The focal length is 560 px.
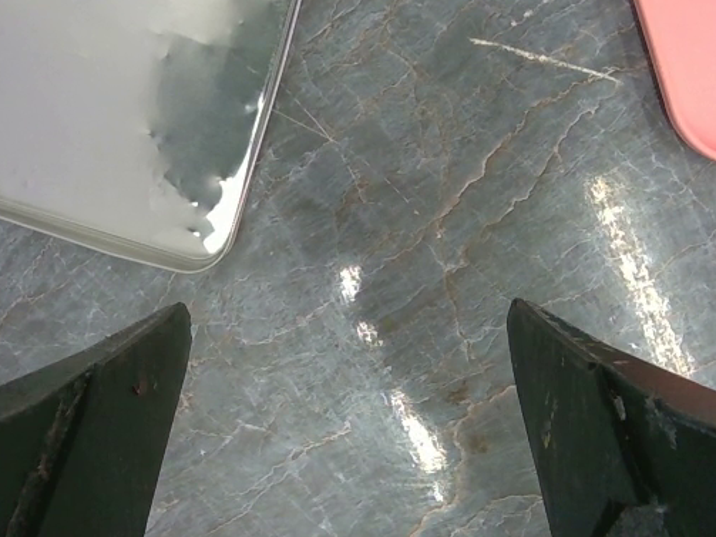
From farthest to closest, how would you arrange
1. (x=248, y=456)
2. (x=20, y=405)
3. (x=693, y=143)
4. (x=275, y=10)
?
(x=248, y=456)
(x=275, y=10)
(x=693, y=143)
(x=20, y=405)

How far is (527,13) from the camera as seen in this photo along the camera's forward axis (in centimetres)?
23.9

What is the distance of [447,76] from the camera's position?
0.245 metres

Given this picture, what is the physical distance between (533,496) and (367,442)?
0.081 meters

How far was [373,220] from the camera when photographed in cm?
25.6

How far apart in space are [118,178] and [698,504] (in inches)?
10.22

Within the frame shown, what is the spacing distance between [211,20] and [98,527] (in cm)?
22.1

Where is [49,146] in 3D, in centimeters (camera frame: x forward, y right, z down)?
(26.5, -15.0, -5.9)

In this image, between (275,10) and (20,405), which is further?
(275,10)

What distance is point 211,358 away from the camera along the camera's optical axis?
27.2 centimetres

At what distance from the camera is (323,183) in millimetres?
256

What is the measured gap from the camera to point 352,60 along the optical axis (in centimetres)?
24.8

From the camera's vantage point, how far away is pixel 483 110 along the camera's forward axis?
24.6cm

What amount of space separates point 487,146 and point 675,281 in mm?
103

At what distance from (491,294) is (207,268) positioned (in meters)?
0.132

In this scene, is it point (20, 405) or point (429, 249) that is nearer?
point (20, 405)

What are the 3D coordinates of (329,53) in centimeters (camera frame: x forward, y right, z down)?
(24.8, -1.3, -9.7)

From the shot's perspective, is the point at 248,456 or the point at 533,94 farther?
the point at 248,456

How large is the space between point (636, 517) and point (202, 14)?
252mm

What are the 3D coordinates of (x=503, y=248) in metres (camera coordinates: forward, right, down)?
(0.252, 0.065, -0.009)

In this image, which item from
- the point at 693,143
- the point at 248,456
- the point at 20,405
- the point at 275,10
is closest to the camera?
the point at 20,405

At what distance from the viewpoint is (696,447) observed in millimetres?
69

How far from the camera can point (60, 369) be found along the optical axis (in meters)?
0.099
